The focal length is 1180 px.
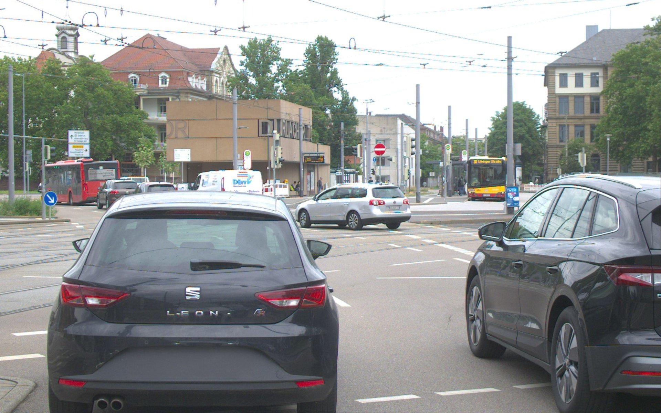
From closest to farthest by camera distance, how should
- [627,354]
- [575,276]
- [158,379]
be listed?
1. [158,379]
2. [627,354]
3. [575,276]

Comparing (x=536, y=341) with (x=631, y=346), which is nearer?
(x=631, y=346)

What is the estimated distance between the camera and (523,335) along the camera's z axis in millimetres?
8923

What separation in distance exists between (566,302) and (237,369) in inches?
102

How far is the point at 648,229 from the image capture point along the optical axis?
6.93 metres

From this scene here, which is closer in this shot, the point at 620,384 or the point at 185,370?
the point at 185,370

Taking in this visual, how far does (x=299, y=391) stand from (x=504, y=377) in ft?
11.6

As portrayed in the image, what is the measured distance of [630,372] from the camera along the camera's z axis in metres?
6.72

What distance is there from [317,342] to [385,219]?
30.4 meters

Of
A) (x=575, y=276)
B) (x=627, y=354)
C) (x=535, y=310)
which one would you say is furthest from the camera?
(x=535, y=310)

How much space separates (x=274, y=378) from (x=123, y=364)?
80 cm

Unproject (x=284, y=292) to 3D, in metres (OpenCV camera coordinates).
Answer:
(-0.24, 0.48, 6.36)

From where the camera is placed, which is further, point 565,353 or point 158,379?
point 565,353

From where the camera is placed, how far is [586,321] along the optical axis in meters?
7.59

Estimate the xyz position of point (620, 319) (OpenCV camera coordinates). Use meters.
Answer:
(1.68, 0.67, 6.76)

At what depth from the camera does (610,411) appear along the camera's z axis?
6.96 meters

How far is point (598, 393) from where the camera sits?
7.14 metres

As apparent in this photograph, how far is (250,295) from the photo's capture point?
639 centimetres

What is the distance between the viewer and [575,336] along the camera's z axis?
7.74 meters

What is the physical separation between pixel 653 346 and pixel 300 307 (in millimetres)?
2009

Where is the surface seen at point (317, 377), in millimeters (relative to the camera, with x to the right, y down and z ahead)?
(-58, 940, 6371)

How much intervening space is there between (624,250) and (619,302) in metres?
0.43

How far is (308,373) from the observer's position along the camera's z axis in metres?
6.28
